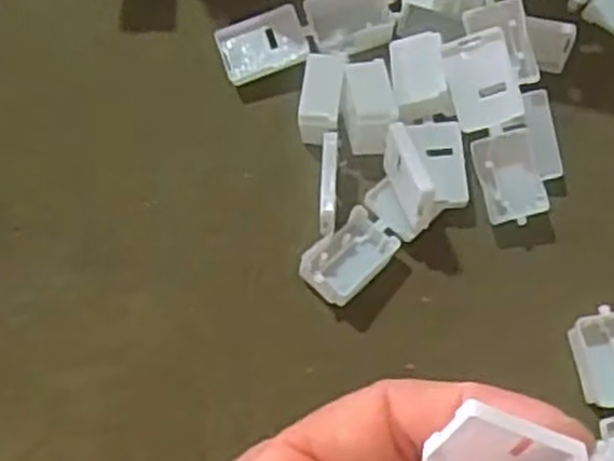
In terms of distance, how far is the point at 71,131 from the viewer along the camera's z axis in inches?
10.49

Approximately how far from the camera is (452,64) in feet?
0.794

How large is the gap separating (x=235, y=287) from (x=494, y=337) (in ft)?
0.259

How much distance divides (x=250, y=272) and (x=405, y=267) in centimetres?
4.7

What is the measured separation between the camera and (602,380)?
232 millimetres

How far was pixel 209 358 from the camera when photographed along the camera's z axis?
0.783 feet

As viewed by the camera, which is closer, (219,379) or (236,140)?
(219,379)

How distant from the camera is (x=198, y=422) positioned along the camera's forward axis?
23.3 centimetres

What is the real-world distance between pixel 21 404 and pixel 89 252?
0.159ft

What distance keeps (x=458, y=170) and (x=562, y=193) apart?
3.6 cm

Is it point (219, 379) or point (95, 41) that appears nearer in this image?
point (219, 379)

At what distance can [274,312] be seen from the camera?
0.242 metres

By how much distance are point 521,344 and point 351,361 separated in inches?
2.01

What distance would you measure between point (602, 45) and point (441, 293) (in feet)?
0.329

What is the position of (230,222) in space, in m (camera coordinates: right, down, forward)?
(-0.023, -0.002, 0.251)

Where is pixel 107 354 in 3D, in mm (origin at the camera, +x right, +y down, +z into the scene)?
(-59, 37, 242)

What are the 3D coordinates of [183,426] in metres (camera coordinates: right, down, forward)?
(-0.035, 0.056, 0.233)

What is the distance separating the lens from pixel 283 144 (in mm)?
259

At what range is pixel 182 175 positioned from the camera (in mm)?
257

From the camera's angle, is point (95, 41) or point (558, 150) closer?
point (558, 150)

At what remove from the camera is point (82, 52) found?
275 mm
